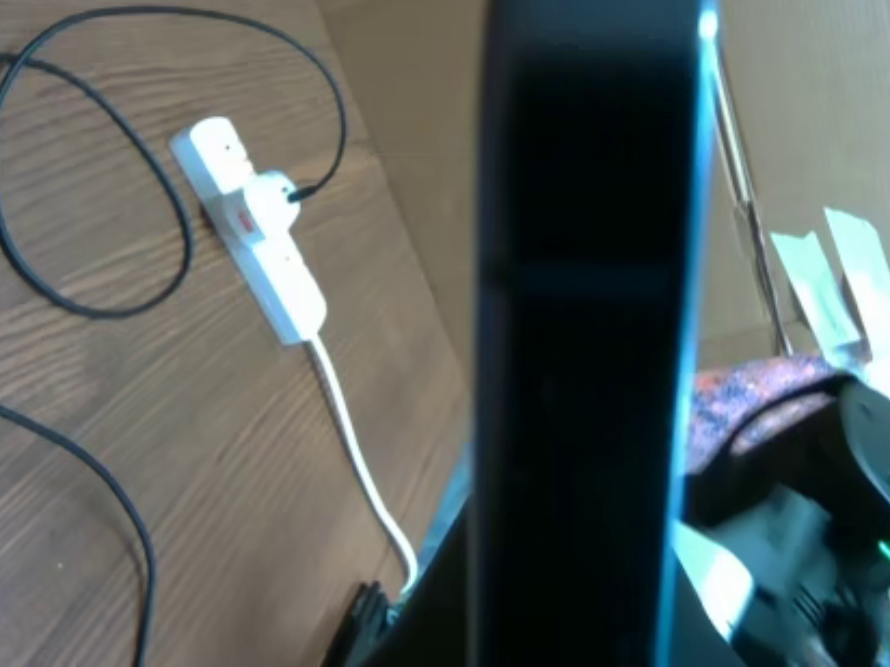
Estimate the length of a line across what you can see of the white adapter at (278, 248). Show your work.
Actual size ≈ 20.3 cm
Edge pixels: (205, 118), (321, 323)
Size in pixels = √((321 − 205)² + (323 − 118)²) = 236 px
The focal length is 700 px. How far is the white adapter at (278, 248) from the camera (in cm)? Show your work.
Depth = focal length × actual size ÷ size in pixels = 700 × 20.3 ÷ 236 = 60.2 cm
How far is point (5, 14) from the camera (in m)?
0.447
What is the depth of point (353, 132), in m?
0.876
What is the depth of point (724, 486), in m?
0.260
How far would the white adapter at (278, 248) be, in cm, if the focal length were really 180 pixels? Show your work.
Depth = focal length × actual size ÷ size in pixels = 180 × 20.3 ÷ 236 = 15.5 cm
